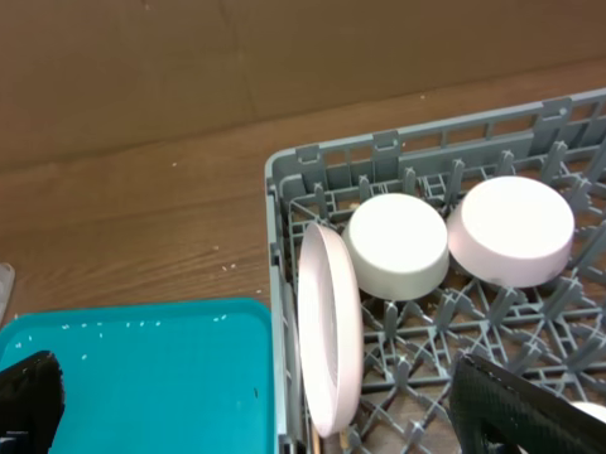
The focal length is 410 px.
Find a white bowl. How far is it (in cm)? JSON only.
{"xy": [509, 222], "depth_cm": 39.8}
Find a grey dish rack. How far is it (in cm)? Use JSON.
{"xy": [571, 329], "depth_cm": 39.8}
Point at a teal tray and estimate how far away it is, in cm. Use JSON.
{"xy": [167, 363], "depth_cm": 50.4}
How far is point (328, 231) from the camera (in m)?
0.340
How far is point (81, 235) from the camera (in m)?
0.674
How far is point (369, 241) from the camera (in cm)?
41.9
